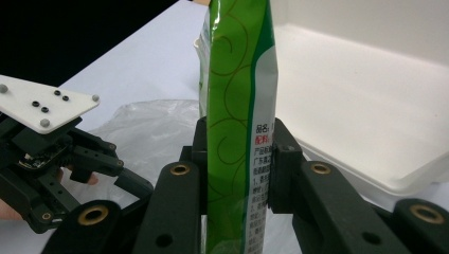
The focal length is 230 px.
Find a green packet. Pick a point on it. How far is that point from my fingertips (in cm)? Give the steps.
Where the fingertips would meet: pixel (242, 140), depth ≈ 11.2 cm
Green packet: pixel (234, 44), depth ≈ 6.5 cm
Ahead = object depth - fingertip depth = 6.5 - 11.2 = -4.7 cm
Right of the fingertips ≈ -0.6 cm
Down from the fingertips ≈ -3.0 cm
Straight-line distance = sqrt(ahead^2 + right^2 + down^2) = sqrt((-4.7)^2 + (-0.6)^2 + (-3.0)^2) = 5.6 cm
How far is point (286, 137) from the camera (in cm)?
8.8
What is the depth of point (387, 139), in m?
0.245
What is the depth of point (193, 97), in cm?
34.2
